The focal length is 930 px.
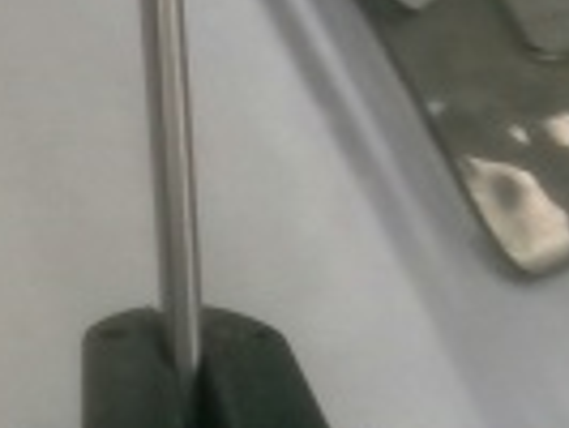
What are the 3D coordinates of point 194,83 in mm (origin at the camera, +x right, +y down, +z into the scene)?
(-19, -26, 191)

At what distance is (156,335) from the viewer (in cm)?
9.4

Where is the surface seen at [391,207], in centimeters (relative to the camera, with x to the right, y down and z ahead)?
(2.1, -0.1, 20.6)

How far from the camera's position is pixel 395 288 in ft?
0.645

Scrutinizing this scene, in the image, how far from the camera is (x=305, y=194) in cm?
19.4

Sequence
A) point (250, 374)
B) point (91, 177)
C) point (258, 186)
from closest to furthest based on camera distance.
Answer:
point (250, 374)
point (91, 177)
point (258, 186)

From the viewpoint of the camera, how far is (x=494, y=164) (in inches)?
8.20

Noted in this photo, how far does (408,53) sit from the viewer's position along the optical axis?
21.8 cm

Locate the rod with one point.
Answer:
[164,87]

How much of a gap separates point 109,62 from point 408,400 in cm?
8.7

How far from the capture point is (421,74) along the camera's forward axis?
217mm

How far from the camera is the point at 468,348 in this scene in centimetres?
20.0

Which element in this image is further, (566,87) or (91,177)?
(566,87)

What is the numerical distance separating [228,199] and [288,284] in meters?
0.020

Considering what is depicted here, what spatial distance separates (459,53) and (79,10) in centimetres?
7.9

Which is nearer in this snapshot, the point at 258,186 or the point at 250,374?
the point at 250,374

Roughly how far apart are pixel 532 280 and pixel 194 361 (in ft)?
0.473

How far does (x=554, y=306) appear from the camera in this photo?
220mm
